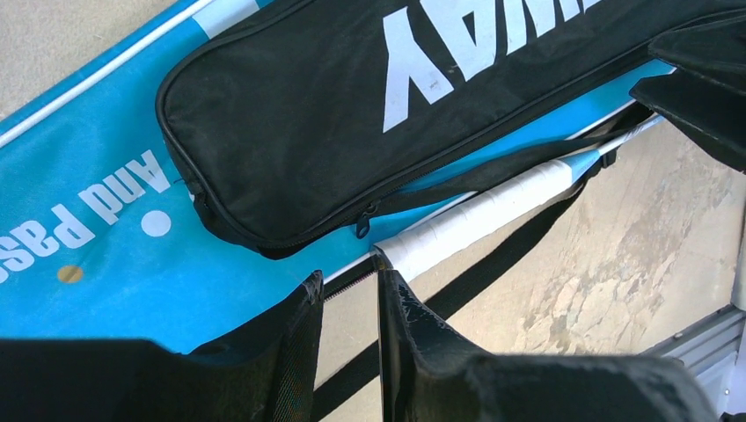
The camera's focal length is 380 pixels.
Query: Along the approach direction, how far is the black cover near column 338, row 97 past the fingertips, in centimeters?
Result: 7.7
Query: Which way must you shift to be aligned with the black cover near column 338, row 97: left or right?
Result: left
